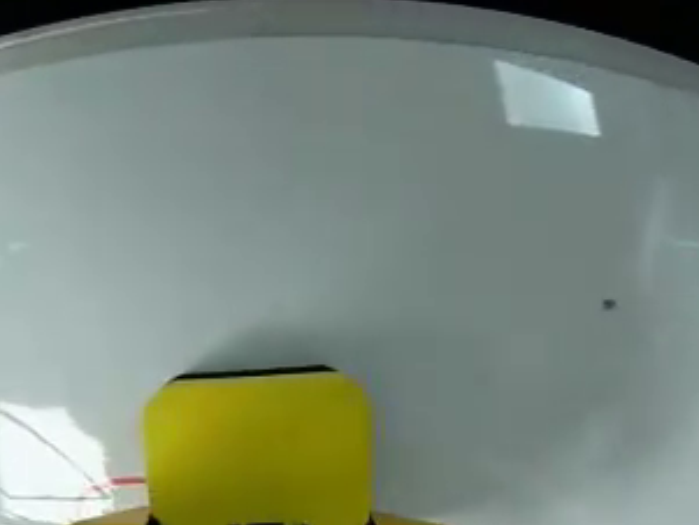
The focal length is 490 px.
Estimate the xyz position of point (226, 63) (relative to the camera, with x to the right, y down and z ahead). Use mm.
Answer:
(-34, -59, 133)

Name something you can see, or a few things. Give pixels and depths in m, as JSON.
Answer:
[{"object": "yellow eraser", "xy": [256, 516], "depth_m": 0.087}]

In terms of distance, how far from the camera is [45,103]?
12.4cm

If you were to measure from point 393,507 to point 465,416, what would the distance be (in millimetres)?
32

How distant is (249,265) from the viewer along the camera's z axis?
0.416 ft

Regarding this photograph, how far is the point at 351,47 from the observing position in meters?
0.139

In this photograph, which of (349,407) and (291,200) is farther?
(291,200)

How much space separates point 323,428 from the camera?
0.094 meters

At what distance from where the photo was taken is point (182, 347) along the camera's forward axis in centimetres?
12.2

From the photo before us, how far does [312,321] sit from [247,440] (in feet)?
0.140

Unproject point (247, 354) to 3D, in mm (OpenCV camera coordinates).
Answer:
(-26, 24, 124)

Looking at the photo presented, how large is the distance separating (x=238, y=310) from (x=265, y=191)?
3.3 cm

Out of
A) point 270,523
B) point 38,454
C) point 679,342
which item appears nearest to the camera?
point 270,523

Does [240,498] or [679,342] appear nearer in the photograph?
[240,498]

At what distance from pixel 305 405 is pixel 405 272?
0.051 metres

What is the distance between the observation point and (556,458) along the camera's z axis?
0.436ft

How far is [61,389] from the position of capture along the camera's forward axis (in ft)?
0.377

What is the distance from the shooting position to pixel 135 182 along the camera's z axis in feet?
0.411
